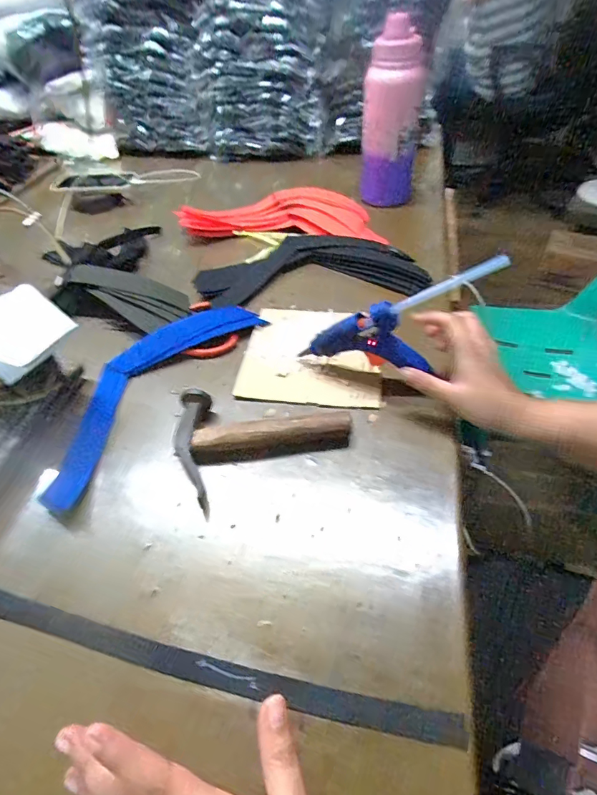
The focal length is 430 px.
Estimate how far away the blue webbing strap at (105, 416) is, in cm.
47.6
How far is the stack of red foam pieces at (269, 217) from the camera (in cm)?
72.6
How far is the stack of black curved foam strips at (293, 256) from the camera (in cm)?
61.4
